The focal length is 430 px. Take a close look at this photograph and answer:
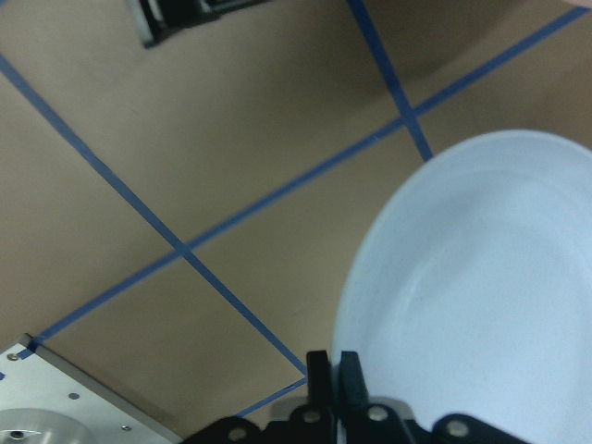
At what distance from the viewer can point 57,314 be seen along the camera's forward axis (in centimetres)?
41.6

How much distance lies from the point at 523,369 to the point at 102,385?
42.9cm

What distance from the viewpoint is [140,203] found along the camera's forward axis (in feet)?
1.227

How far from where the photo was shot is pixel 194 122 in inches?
13.73

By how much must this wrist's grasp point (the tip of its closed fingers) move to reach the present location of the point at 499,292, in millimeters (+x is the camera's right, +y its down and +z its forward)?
(87, -23, 51)

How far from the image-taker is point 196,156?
363 millimetres

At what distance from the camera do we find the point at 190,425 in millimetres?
525

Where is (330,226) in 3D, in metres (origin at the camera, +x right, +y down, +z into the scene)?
(0.031, 0.002, 0.417)

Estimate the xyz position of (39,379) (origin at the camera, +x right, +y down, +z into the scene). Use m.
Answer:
(-0.270, 0.162, 0.445)

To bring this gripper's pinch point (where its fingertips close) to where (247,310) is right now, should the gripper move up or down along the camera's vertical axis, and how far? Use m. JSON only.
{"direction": "down", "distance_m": 0.034}

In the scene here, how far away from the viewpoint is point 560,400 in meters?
0.217

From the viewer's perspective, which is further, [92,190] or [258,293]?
[258,293]

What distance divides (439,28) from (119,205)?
0.304m

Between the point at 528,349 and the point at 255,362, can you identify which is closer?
the point at 528,349

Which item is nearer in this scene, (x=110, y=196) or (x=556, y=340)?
(x=556, y=340)

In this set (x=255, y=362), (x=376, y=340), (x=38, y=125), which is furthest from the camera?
(x=255, y=362)

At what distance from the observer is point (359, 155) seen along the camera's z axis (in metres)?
0.384

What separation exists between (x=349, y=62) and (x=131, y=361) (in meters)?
0.371

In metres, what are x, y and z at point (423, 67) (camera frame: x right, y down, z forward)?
(0.103, -0.129, 0.354)

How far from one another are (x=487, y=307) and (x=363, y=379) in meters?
0.106

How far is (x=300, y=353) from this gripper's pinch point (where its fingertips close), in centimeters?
34.2

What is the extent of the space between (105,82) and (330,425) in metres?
0.308

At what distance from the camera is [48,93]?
0.321 metres

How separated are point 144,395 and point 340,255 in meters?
0.277

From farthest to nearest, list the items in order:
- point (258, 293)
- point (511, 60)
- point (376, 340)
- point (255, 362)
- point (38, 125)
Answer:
point (255, 362), point (258, 293), point (511, 60), point (38, 125), point (376, 340)

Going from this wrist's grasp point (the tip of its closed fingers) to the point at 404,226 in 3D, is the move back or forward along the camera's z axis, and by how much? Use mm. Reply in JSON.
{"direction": "forward", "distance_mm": 36}

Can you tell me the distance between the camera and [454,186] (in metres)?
0.196
